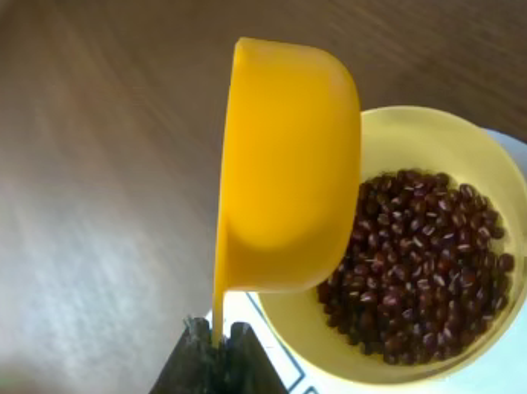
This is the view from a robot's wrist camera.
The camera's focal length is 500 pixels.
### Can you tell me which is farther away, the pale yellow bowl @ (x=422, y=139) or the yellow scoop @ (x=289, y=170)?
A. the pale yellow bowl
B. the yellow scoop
A.

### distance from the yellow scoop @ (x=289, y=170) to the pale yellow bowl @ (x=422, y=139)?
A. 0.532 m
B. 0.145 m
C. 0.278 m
B.

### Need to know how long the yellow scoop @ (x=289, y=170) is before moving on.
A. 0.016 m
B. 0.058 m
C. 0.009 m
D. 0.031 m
B.

